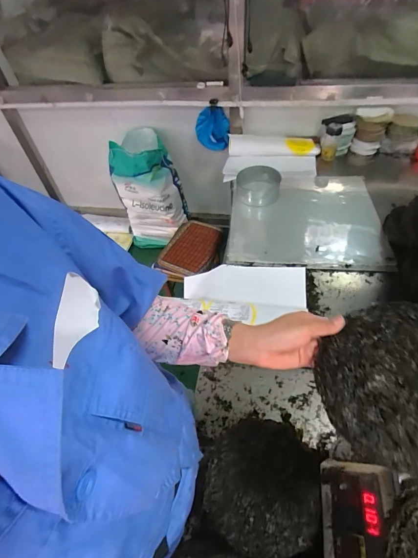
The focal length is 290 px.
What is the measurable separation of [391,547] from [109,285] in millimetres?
434

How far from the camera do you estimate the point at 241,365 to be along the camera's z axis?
879mm

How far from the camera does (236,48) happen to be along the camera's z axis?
4.757 ft

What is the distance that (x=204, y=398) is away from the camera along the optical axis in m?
0.82

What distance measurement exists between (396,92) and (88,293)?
71.18 inches

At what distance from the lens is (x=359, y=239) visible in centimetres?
118.8

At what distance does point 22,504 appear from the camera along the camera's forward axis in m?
0.17

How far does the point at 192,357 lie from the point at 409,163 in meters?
1.74

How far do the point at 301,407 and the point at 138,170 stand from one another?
1483mm

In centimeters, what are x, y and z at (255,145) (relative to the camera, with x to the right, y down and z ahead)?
(26.3, -75.6, 165.1)

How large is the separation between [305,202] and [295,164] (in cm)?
42.5

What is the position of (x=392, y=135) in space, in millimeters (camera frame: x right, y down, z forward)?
(958, -745, 1514)

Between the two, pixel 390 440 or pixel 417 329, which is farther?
pixel 417 329

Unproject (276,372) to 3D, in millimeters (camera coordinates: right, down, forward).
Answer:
(197, 271, 856)

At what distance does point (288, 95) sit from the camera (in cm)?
154.0

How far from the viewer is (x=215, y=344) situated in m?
0.40

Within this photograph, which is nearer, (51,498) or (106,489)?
(51,498)

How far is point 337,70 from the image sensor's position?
5.160 feet

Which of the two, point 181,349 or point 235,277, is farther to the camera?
point 235,277

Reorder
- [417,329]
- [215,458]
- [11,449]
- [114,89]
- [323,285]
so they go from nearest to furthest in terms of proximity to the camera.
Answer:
[11,449]
[417,329]
[215,458]
[323,285]
[114,89]

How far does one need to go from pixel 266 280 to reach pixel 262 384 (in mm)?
388

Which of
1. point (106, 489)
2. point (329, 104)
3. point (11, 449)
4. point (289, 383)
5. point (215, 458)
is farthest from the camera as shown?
point (329, 104)

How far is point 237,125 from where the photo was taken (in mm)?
1772
